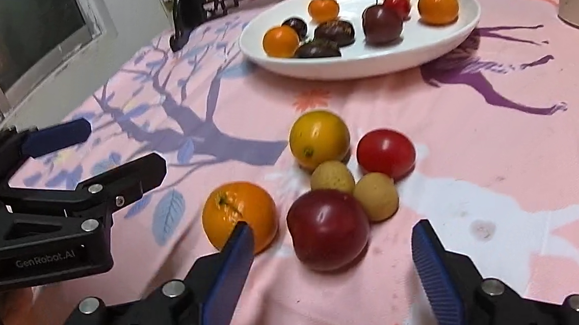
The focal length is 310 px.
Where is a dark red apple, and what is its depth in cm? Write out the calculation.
Position in the image: (329, 224)
Endpoints: (318, 189), (340, 268)
Size in the image = sqrt((340 - 318)^2 + (268 - 189)^2) = 82 px
True size: about 3.7 cm
Distance from the camera = focal length * true size / size in the image = 310 * 3.7 / 82 = 14.0 cm
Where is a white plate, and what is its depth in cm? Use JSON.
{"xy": [368, 59], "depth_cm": 21.6}
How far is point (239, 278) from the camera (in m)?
0.100
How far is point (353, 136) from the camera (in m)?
0.213
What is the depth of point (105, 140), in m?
0.289
